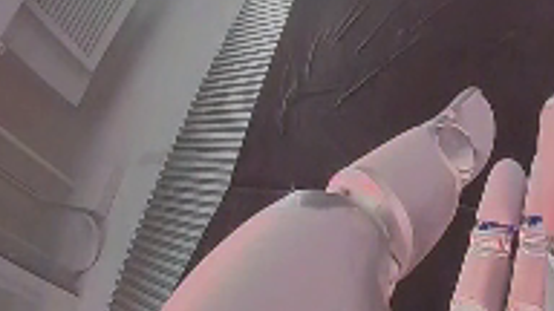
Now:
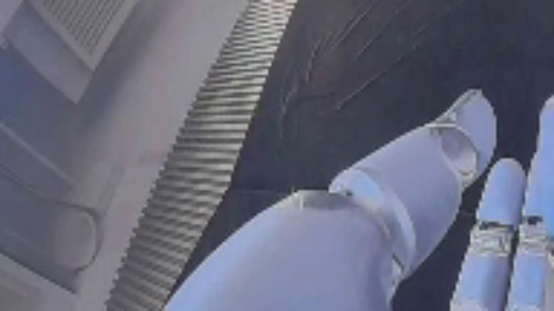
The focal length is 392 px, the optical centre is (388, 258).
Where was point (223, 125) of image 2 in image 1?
[223, 123]
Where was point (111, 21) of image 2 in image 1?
[109, 23]
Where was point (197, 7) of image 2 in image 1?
[195, 6]
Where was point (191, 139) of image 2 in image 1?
[191, 139]
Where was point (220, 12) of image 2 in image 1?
[219, 11]
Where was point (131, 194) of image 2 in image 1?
[132, 195]
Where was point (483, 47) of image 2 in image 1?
[482, 40]
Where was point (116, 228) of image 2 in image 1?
[118, 230]
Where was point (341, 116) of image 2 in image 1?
[341, 113]
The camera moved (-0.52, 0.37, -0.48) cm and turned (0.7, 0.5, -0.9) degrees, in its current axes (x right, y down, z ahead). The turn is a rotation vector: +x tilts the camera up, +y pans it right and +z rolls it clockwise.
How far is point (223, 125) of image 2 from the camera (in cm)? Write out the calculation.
Match in image 1: (223, 123)
Lens distortion: too large to triangulate
Estimated depth ≈ 126.3 cm
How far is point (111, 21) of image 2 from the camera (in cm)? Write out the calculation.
Match in image 1: (109, 23)
Lens distortion: too large to triangulate
Estimated depth ≈ 146.6 cm
